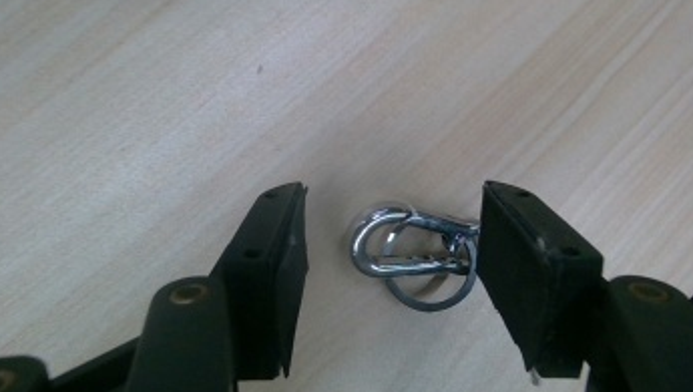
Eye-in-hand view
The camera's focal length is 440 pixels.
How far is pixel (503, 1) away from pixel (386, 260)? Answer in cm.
9.7 centimetres
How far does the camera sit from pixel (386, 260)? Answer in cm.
13.3 centimetres
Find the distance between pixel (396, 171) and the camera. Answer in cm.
13.9 centimetres
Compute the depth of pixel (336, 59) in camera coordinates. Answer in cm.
13.5 centimetres
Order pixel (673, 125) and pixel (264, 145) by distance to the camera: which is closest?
pixel (264, 145)
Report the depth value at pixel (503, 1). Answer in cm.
14.7 centimetres
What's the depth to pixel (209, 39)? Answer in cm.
12.7 centimetres
